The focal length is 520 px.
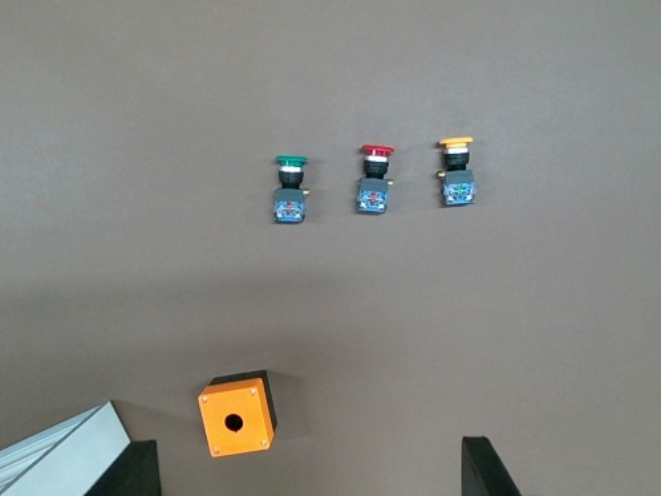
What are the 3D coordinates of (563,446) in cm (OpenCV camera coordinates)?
(30.1, 25.6, 64.4)

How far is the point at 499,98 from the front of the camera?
607mm

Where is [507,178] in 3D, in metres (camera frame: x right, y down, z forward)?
(0.214, -0.084, 0.616)

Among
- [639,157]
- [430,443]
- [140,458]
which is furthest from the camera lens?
[430,443]

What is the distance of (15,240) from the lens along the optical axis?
2.171 ft

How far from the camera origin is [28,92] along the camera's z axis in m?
0.64

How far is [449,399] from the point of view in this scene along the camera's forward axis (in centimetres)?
64.8

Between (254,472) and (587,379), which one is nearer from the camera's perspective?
(587,379)

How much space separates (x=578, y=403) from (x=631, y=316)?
129 mm

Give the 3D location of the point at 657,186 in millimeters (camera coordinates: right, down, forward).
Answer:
(394, -74, 604)

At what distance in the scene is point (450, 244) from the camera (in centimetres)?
62.9

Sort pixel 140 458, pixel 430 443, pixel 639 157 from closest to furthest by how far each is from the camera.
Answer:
pixel 140 458 < pixel 639 157 < pixel 430 443

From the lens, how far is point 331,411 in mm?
660

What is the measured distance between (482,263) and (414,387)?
18.0 centimetres

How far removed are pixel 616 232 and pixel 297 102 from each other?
0.42 meters

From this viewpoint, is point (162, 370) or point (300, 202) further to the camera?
point (162, 370)

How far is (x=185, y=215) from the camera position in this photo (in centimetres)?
64.6

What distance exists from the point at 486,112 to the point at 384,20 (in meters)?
0.16

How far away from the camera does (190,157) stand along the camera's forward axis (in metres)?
0.64

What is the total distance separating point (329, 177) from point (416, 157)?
0.351 ft

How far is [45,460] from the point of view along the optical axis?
512 millimetres

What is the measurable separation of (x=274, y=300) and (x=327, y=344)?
3.44 inches

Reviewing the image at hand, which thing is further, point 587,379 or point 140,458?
point 587,379
